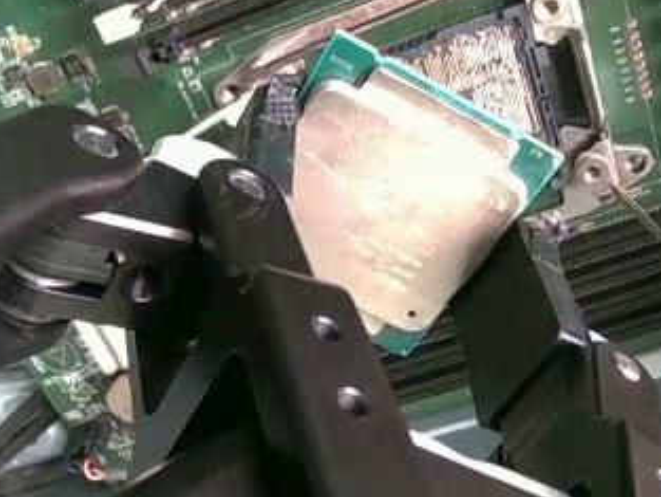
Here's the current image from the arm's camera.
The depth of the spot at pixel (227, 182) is 11.8 cm.
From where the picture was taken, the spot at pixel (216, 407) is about 9.7 cm away.
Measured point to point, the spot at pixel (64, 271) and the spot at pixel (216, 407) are 2.9 cm apart.
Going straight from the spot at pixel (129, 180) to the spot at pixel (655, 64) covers 15.4 cm.
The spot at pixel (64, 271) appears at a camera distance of 10.9 cm.
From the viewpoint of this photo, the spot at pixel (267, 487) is 7.8 cm away.
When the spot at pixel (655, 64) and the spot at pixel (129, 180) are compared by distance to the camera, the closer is the spot at pixel (129, 180).
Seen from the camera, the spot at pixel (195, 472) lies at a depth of 7.6 cm.
